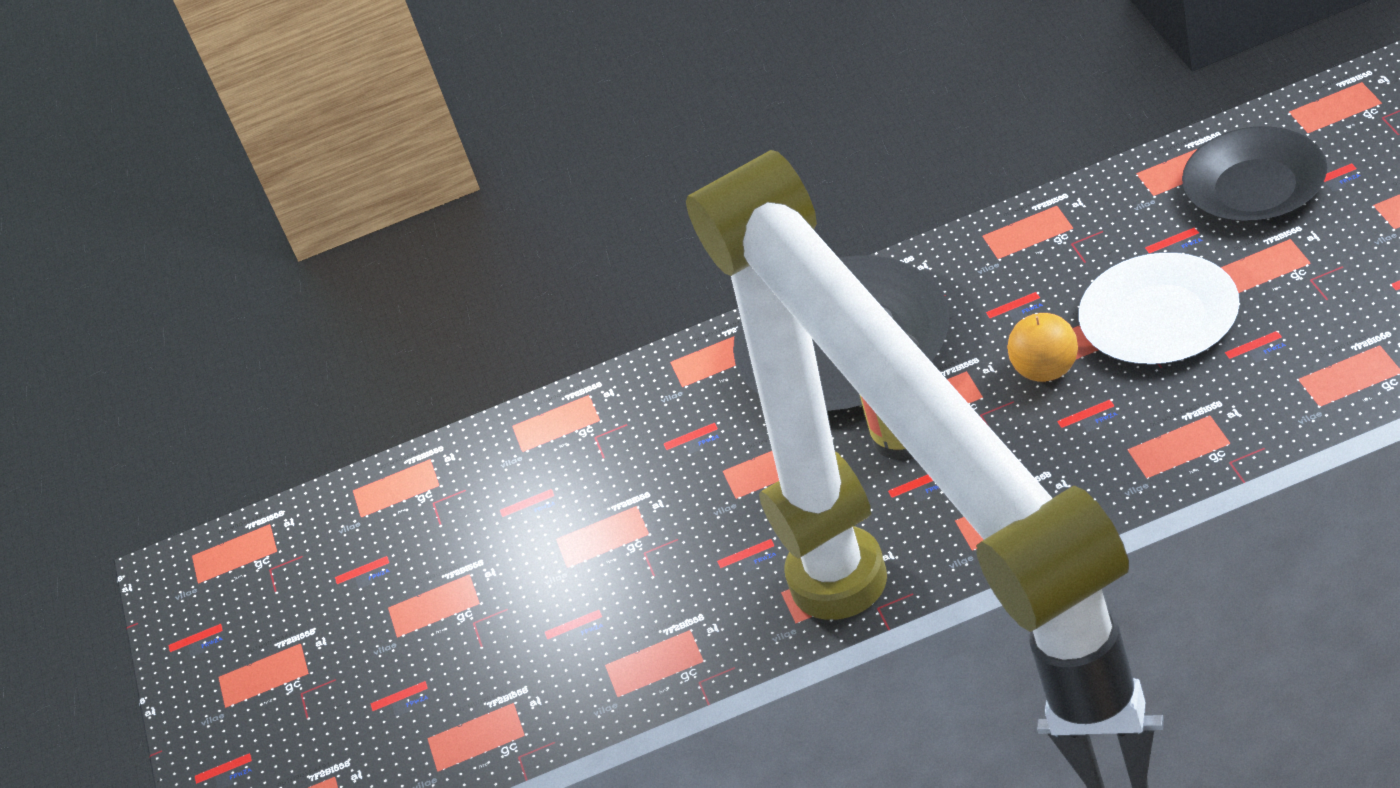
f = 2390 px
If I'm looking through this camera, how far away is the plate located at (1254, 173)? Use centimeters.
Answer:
around 245 cm
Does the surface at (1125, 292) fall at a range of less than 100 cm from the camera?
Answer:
nope
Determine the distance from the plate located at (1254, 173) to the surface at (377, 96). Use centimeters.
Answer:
around 189 cm
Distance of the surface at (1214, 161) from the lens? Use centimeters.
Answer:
around 247 cm
